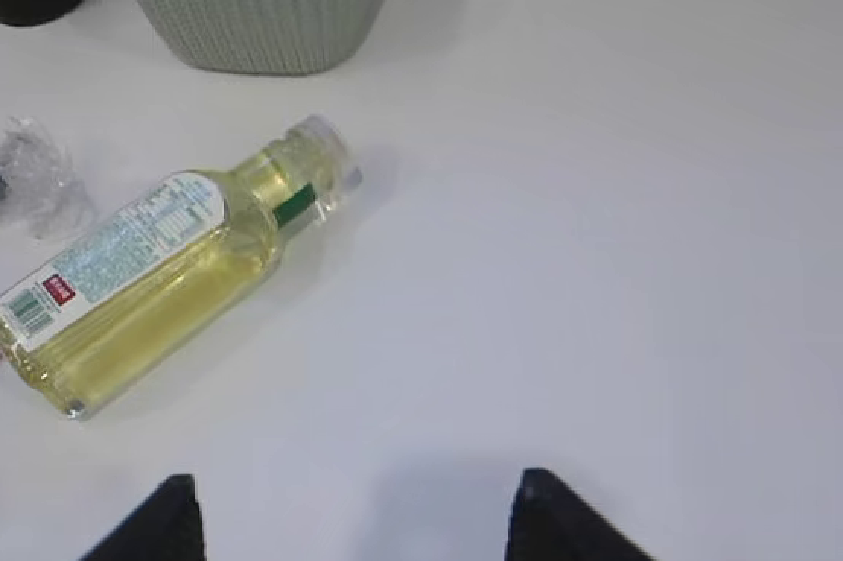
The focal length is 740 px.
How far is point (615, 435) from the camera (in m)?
0.356
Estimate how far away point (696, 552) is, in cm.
32.9
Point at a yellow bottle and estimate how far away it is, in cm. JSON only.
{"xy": [166, 272], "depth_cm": 35.8}
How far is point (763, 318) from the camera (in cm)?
37.5
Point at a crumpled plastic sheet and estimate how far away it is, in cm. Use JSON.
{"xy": [41, 171], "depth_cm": 44.8}
